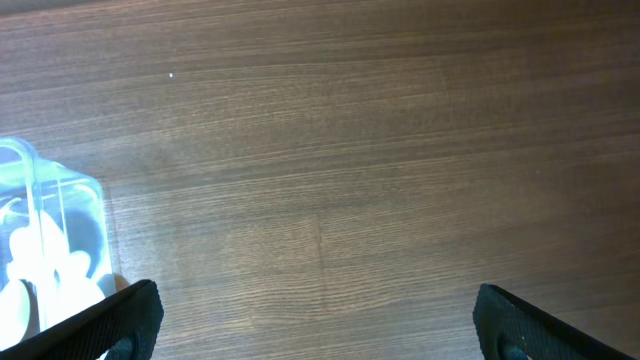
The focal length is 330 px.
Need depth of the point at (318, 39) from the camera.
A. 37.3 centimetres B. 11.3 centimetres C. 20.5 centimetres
A

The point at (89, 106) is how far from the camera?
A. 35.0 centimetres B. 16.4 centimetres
A

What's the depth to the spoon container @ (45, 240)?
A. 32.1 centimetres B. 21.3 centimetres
A

